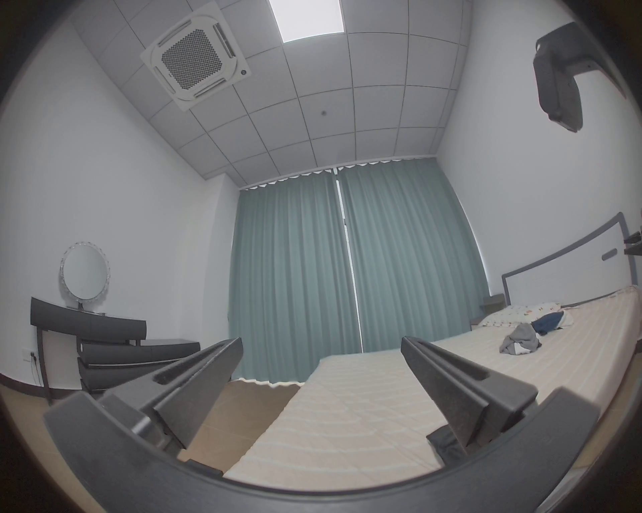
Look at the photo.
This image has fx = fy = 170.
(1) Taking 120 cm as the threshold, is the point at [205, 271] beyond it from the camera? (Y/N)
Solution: Y.
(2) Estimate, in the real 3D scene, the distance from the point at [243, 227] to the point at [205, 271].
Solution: 94 cm.
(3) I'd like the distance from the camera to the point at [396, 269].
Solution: 186 cm.
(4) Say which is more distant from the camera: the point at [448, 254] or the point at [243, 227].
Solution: The point at [243, 227].
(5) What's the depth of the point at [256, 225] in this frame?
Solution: 245 cm.
